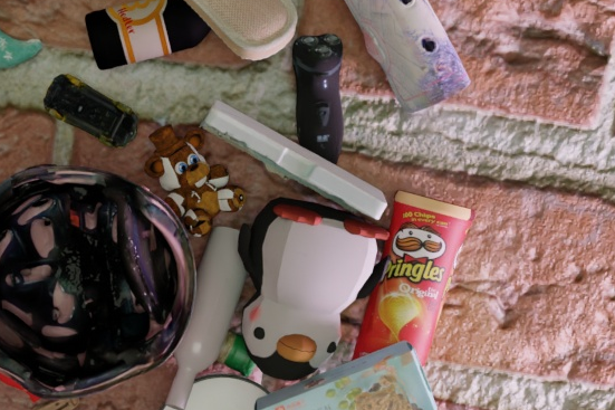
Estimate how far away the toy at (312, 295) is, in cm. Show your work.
Edges: (294, 198), (294, 380)
True size across the view ≈ 19.1 cm
Apparent size = 380 − 198 = 182 px
Focal length ≈ 1020 px
Depth = focal length × true size ÷ apparent size = 1020 × 19.1 ÷ 182 = 107.0 cm
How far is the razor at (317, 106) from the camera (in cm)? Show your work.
Edges: (324, 33), (323, 158)
True size across the view ≈ 13.0 cm
Apparent size = √((324 − 323)² + (158 − 33)²) = 125 px
Depth = focal length × true size ÷ apparent size = 1020 × 13.0 ÷ 125 = 106.1 cm
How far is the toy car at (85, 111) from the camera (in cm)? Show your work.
Edges: (48, 87), (134, 137)
True size across the view ≈ 10.5 cm
Apparent size = √((134 − 48)² + (137 − 87)²) = 99 px
Depth = focal length × true size ÷ apparent size = 1020 × 10.5 ÷ 99 = 108.2 cm
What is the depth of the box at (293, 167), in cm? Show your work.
Edges: (206, 114), (383, 212)
True size across the view ≈ 20.6 cm
Apparent size = √((383 − 206)² + (212 − 114)²) = 202 px
Depth = focal length × true size ÷ apparent size = 1020 × 20.6 ÷ 202 = 104.0 cm
